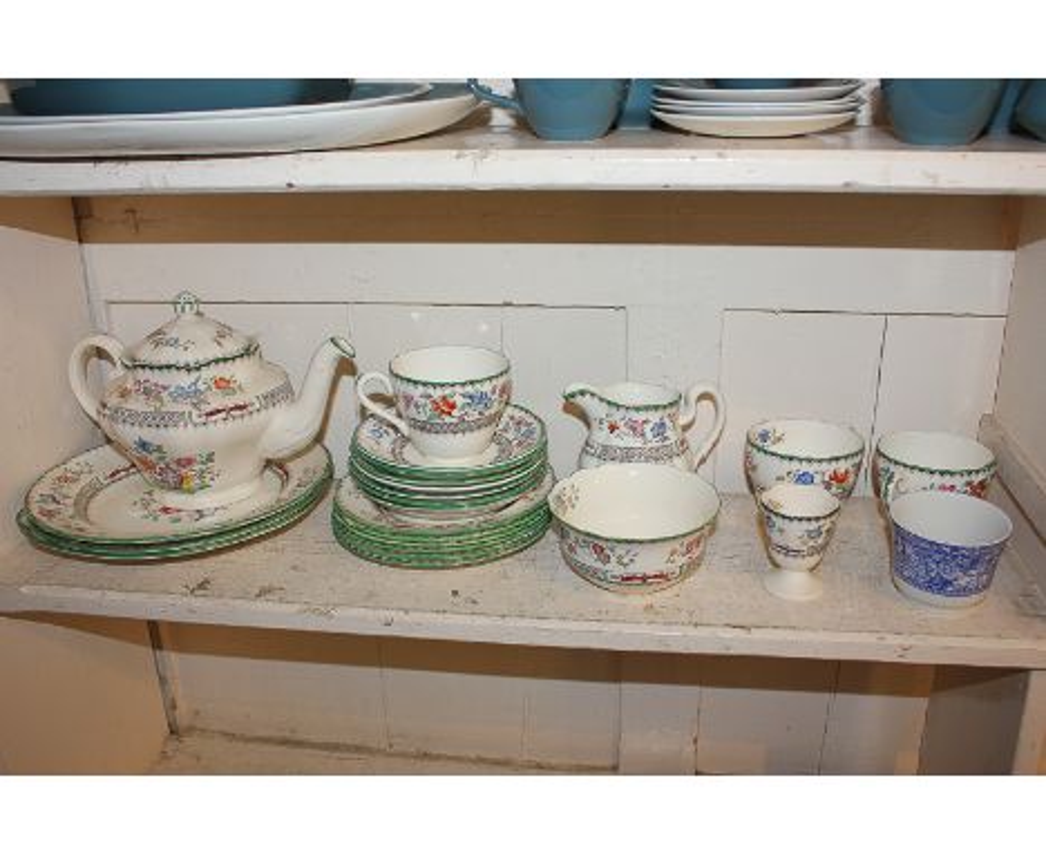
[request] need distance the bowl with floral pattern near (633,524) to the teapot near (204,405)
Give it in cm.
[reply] roughly 33.6 centimetres
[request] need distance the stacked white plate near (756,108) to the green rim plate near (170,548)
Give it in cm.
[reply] roughly 53.3 centimetres
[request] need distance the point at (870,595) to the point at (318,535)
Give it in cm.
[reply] roughly 42.7 centimetres
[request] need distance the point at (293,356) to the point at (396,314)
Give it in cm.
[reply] roughly 10.0 centimetres
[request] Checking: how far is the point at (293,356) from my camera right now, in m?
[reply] roughly 1.260 metres
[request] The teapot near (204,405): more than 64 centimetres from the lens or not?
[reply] yes
